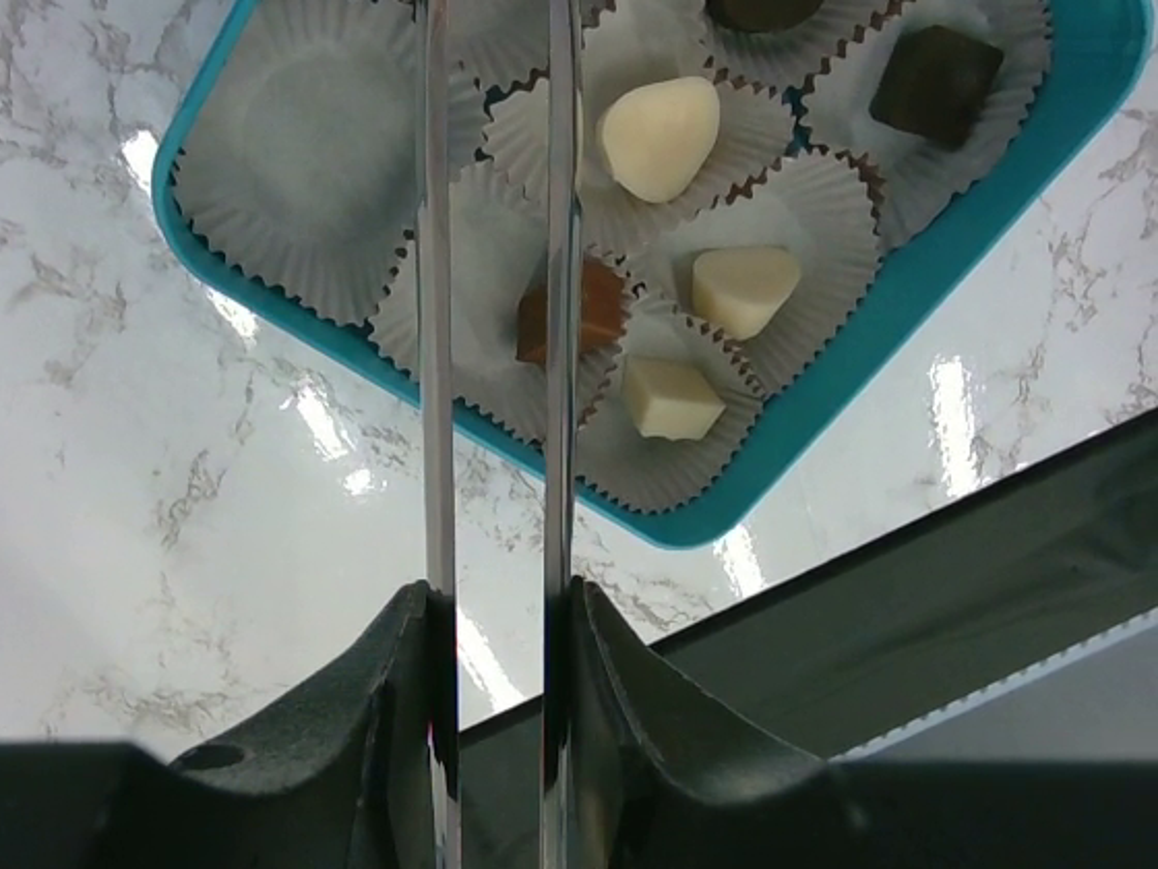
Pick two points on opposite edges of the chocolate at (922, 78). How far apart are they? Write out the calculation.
True span ~ 3.0 cm
Edges: (887, 64), (983, 103)
Span in pixels = sqrt((983 - 887)**2 + (103 - 64)**2) = 104 px
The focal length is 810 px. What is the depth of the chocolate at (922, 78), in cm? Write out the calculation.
Distance = focal length * true span / span in pixels = 810 * 3.0 / 104 = 23.4 cm
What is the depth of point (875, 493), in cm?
33.0
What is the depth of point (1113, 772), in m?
0.03
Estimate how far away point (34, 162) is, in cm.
21.3
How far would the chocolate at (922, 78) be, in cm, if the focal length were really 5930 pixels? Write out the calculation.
Distance = focal length * true span / span in pixels = 5930 * 3.0 / 104 = 171.1 cm
